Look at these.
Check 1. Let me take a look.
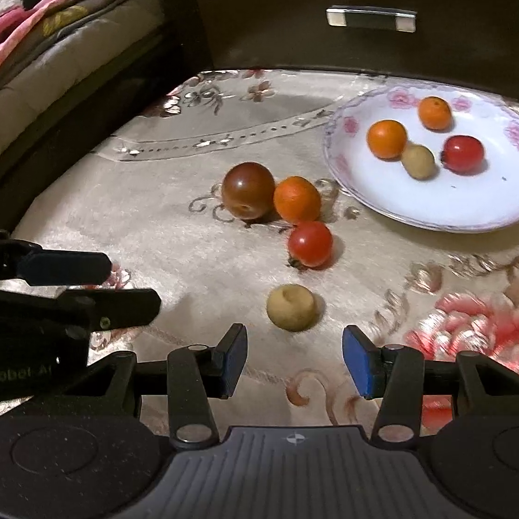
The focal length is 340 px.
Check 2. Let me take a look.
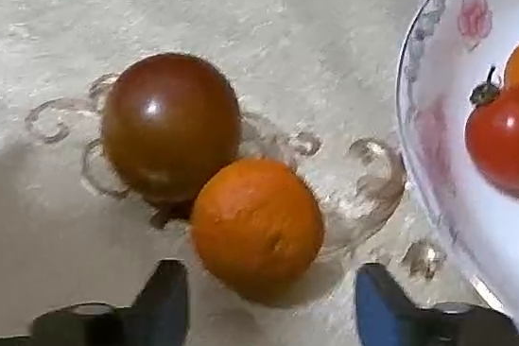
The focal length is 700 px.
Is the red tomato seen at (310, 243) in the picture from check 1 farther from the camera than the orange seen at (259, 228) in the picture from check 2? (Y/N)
Y
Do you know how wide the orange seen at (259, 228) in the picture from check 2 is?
0.034 meters
